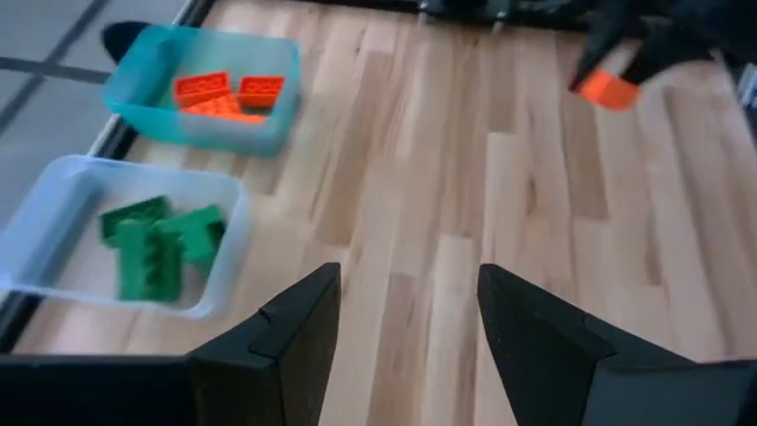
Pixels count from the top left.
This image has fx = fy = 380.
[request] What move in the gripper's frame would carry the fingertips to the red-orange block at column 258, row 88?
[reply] 158 mm left, 44 mm up and 381 mm forward
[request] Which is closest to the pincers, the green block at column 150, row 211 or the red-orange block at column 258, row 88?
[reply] The green block
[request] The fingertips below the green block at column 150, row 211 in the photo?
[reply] Yes
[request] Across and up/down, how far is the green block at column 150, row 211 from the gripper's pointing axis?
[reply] 239 mm left and 68 mm down
